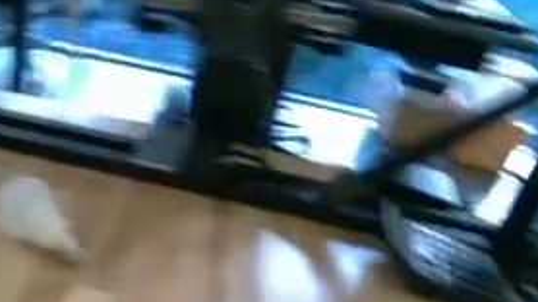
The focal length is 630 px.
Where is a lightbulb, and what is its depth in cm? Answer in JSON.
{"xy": [33, 215], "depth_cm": 56.6}
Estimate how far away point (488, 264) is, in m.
0.693
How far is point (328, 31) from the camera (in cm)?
49.9
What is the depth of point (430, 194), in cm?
79.4
